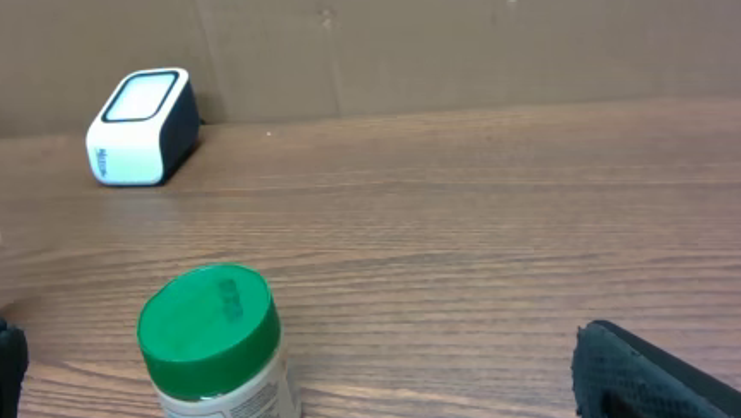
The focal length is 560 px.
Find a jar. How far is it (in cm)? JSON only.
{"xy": [209, 336], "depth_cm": 24.9}
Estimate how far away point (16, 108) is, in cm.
79.1
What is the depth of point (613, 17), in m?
0.541
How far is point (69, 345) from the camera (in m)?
0.383
